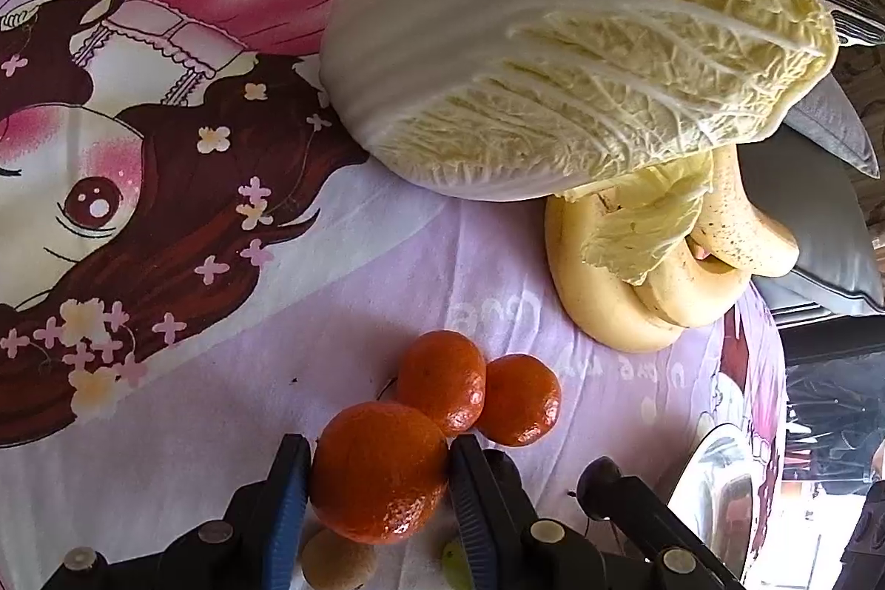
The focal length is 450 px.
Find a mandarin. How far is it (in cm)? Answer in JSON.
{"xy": [379, 465], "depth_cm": 10.9}
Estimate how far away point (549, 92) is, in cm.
9.8
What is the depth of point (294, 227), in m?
0.160
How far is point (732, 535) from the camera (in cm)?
27.7
